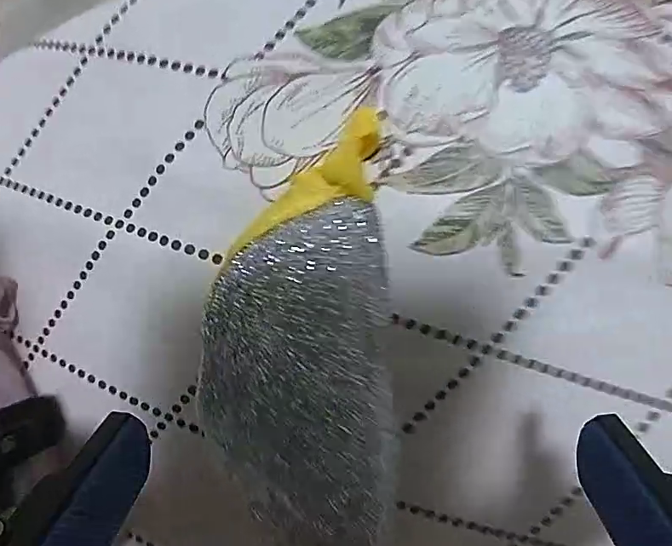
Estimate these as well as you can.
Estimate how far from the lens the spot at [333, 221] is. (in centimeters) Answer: The spot at [333, 221] sits about 12.5 cm away.
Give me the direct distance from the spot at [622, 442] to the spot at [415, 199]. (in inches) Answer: I get 3.5 in.
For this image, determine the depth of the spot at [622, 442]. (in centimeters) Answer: Maybe 8.8 cm.
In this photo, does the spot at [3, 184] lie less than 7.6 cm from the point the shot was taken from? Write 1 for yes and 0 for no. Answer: 0
